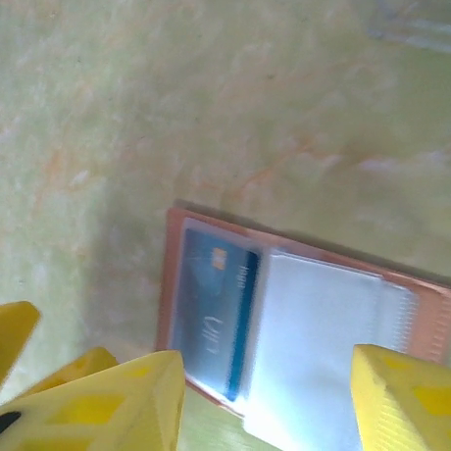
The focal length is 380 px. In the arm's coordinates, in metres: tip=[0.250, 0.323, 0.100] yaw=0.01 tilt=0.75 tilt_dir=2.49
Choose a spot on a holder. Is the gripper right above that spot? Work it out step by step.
Holder: at (428, 319)
Where the gripper would land: (384, 300)
Gap right in the image ≈ 0.017 m
Gap up in the image ≈ -0.006 m
Image right, in the arm's axes = (cos(yaw), sin(yaw)) = (cos(0.01), sin(0.01)) = (1.000, 0.010)
Image up, in the arm's axes = (-sin(yaw), cos(yaw)) = (-0.010, 1.000)
Move = gap right × image right + gap up × image up = 0.017 × (1.000, 0.010) + (-0.006) × (-0.010, 1.000) = (0.017, -0.006) m
New position = tip + move = (0.250, 0.323) + (0.017, -0.006) = (0.267, 0.317) m
Length of the move = √(0.017² + (-0.006)²) = 0.018 m
Lined up (within 0.02 m)? 0.018 < 0.02, so yes
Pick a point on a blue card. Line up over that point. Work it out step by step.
Blue card: at (216, 304)
Where the gripper would land: (384, 300)
Gap right in the image ≈ -0.094 m
Gap up in the image ≈ -0.012 m
Image right, in the arm's axes = (cos(yaw), sin(yaw)) = (cos(0.01), sin(0.01)) = (1.000, 0.010)
Image up, in the arm's axes = (-sin(yaw), cos(yaw)) = (-0.010, 1.000)
Move = gap right × image right + gap up × image up = -0.094 × (1.000, 0.010) + (-0.012) × (-0.010, 1.000) = (-0.094, -0.013) m
New position = tip + move = (0.250, 0.323) + (-0.094, -0.013) = (0.156, 0.310) m
Length of the move = √((-0.094)² + (-0.013)²) = 0.095 m
Lined up already (within 0.02 m)? 0.095 ≥ 0.02, so no
